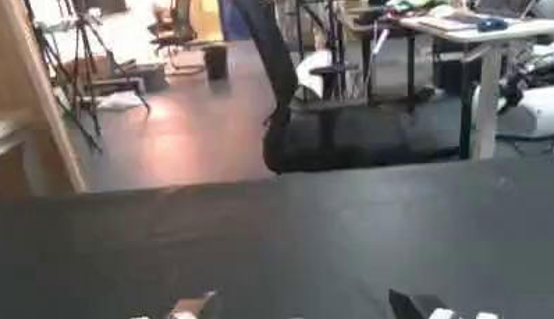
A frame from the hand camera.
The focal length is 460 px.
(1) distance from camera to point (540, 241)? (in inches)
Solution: 16.4 inches
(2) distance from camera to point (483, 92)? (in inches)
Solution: 63.6 inches
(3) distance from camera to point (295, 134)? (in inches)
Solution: 64.3 inches
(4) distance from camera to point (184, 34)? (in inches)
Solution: 224.9 inches
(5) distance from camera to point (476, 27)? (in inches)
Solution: 61.9 inches
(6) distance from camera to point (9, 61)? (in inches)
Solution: 52.1 inches
